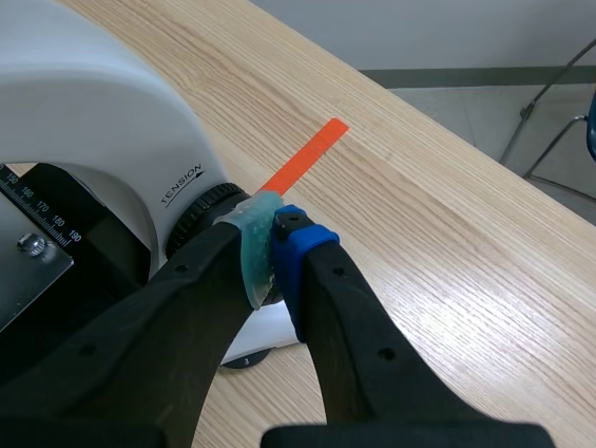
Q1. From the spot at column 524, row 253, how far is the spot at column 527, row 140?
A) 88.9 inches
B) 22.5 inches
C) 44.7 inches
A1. C

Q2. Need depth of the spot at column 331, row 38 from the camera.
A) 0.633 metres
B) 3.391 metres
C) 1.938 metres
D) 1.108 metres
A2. D

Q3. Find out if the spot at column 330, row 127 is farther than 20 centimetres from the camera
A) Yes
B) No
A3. A

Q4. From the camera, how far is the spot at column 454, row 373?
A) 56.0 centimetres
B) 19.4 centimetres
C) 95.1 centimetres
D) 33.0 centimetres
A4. D

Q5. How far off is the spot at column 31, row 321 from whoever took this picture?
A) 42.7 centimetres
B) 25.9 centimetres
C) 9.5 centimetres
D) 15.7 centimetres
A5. D

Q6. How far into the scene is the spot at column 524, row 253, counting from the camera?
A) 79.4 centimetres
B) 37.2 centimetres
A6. B

